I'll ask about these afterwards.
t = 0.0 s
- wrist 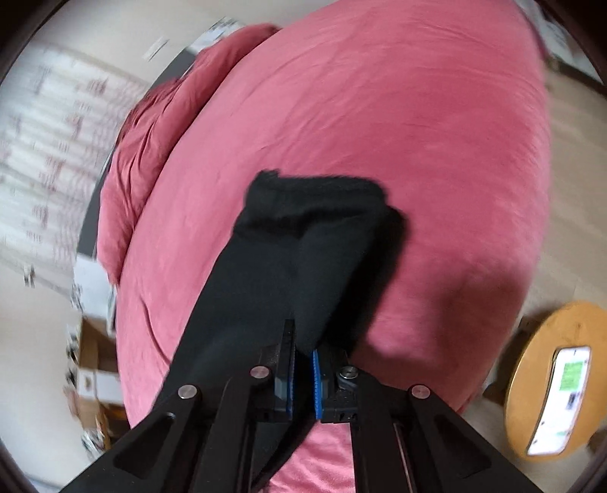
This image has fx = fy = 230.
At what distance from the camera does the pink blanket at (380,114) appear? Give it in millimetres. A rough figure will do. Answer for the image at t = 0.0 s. 157 millimeters
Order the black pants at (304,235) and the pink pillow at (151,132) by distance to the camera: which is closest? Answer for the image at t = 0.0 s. the black pants
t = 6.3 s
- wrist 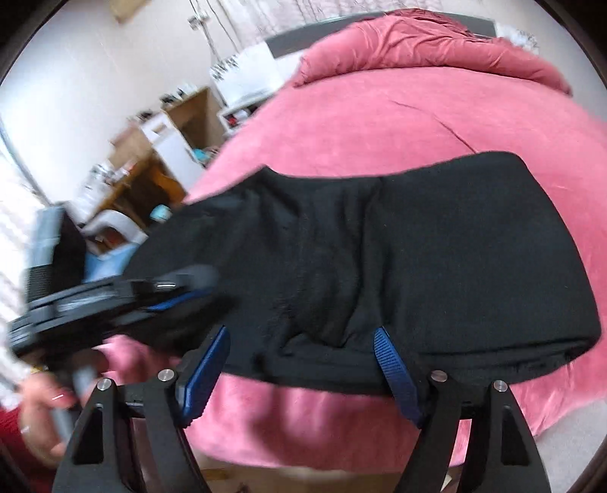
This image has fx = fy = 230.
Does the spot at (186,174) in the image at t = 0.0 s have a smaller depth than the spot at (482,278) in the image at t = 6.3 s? no
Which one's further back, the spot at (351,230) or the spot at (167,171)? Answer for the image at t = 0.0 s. the spot at (167,171)
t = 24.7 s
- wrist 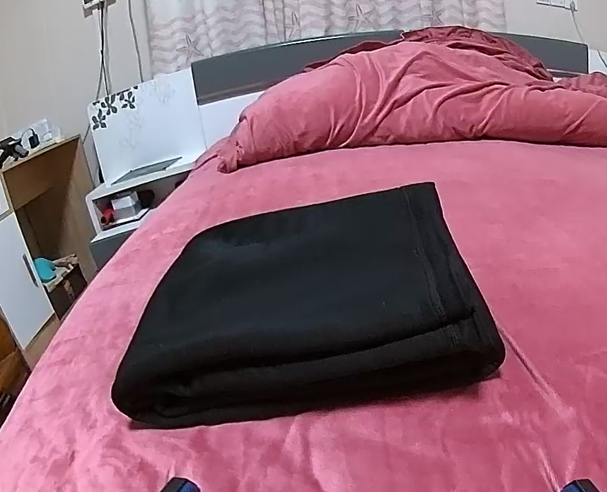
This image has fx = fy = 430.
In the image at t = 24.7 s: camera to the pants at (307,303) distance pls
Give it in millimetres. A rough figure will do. 318 millimeters
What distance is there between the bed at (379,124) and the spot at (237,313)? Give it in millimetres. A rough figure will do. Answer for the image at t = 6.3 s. 373 millimeters
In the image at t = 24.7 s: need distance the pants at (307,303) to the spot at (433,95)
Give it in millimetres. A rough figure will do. 1047 millimeters
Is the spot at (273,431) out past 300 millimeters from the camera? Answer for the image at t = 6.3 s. no
